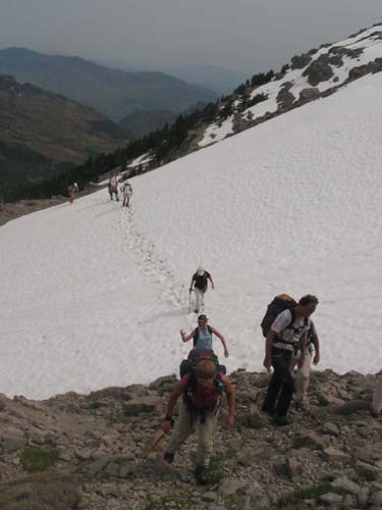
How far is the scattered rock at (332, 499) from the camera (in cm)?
651.6
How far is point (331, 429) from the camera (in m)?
8.570
